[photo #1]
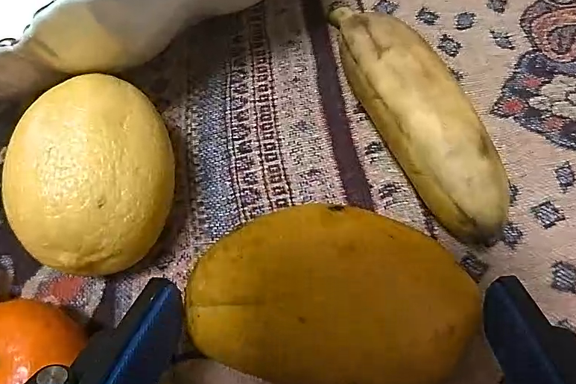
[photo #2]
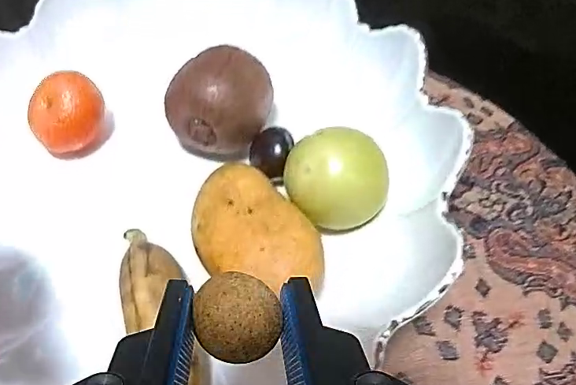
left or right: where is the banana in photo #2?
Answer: left
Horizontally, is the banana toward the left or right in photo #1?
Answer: right
